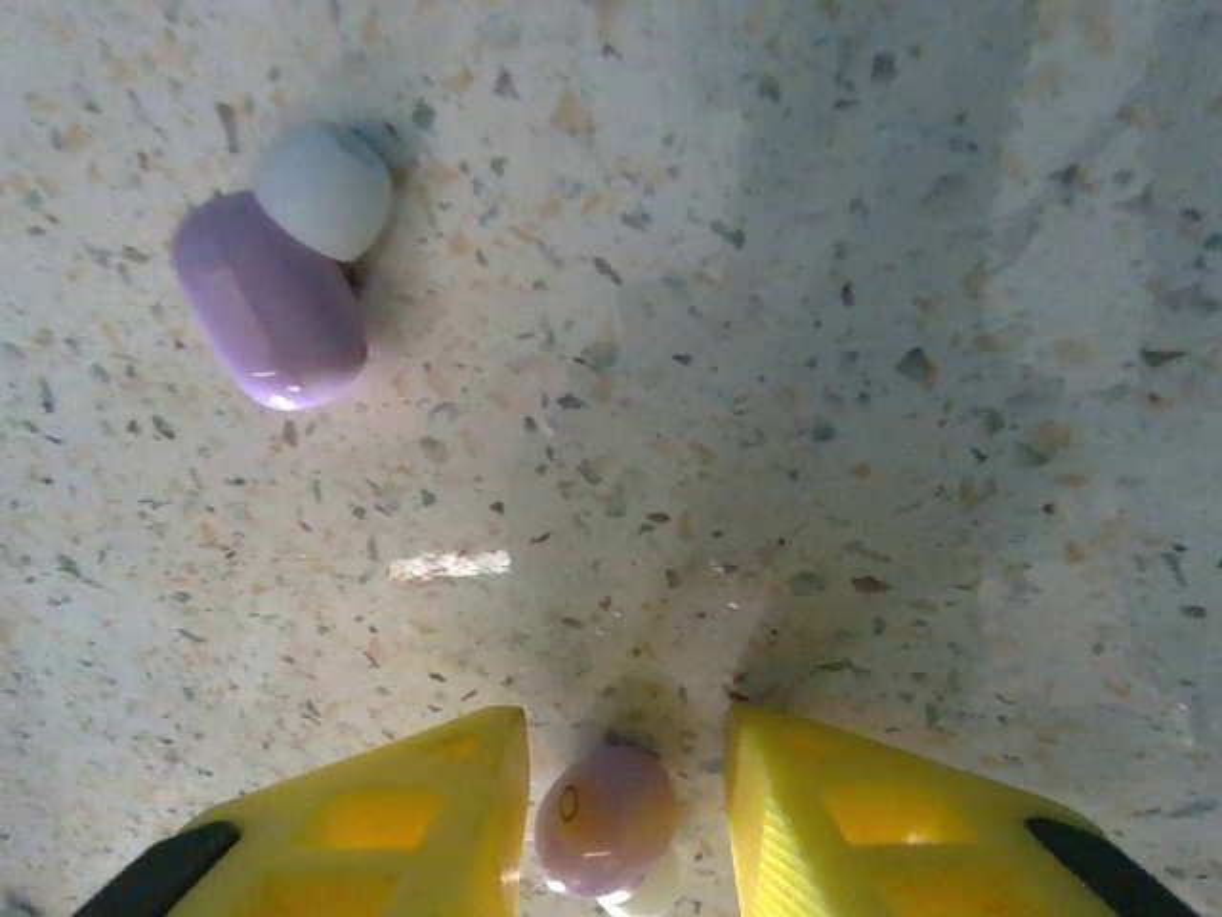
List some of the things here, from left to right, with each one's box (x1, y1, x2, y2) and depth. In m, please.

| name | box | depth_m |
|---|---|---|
| purple and white plastic object | [172, 191, 367, 411] | 0.069 |
| purple and white plastic object | [535, 747, 680, 913] | 0.084 |

